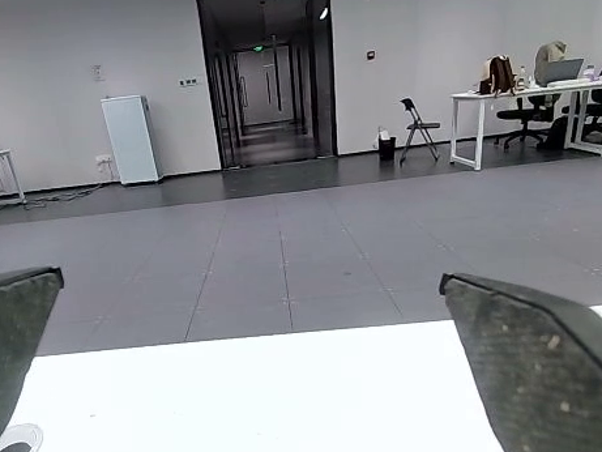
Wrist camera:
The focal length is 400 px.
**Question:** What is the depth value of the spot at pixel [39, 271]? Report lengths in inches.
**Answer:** Around 3.6 in.

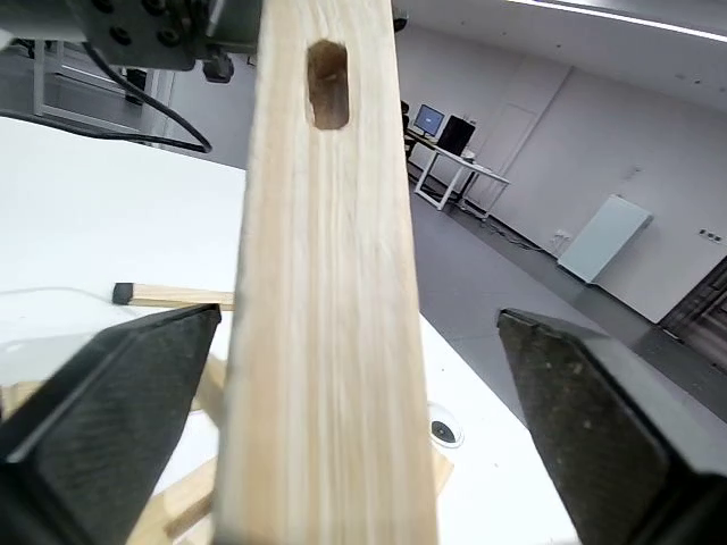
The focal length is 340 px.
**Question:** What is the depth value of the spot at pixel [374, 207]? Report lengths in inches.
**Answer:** Around 2.8 in.

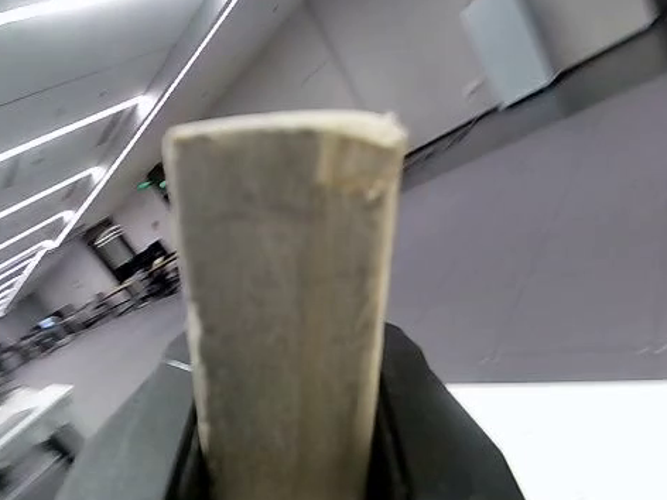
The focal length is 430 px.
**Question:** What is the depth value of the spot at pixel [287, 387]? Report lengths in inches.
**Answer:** Around 2.4 in.

